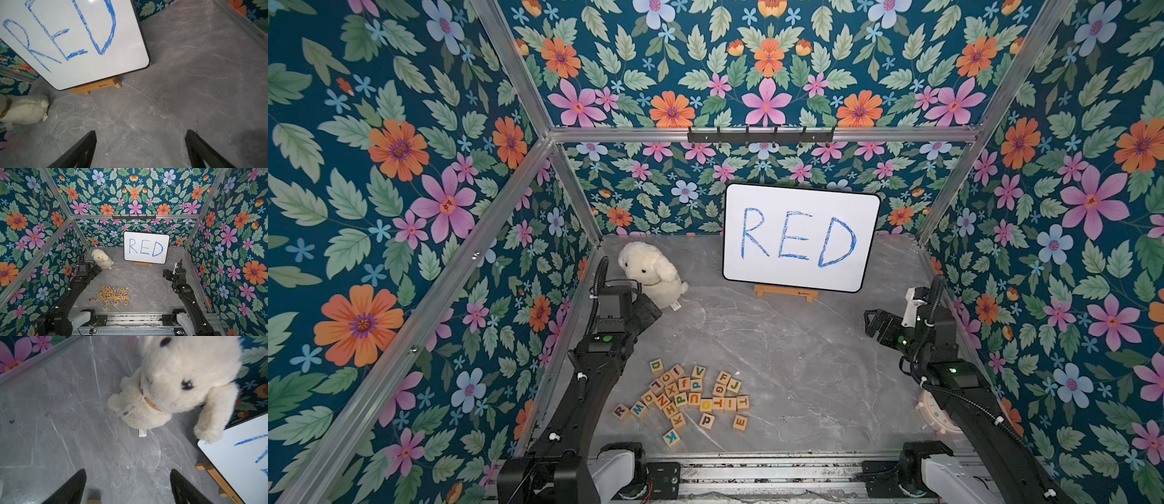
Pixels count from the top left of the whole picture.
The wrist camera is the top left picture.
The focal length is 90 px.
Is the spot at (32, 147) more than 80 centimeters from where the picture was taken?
No

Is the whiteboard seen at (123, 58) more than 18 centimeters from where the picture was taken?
Yes

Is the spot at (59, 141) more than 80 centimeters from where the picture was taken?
No

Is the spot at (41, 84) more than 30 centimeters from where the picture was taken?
Yes

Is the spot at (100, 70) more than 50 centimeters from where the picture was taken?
No

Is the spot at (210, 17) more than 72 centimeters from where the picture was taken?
No

